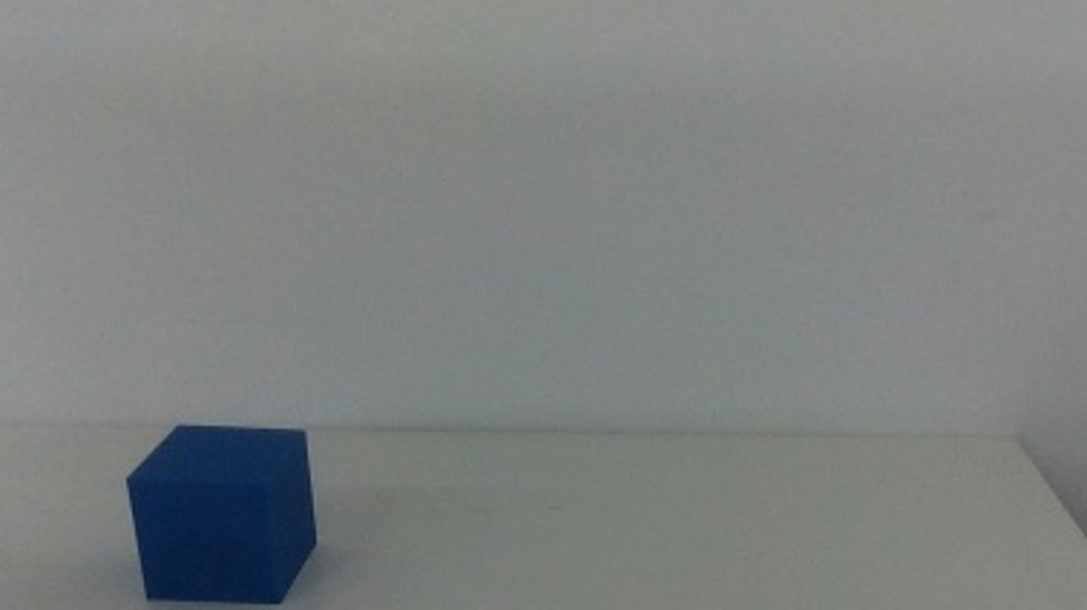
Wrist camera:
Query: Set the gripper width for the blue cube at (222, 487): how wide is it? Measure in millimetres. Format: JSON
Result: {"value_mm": 68}
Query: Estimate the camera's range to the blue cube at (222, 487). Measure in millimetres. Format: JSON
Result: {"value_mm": 474}
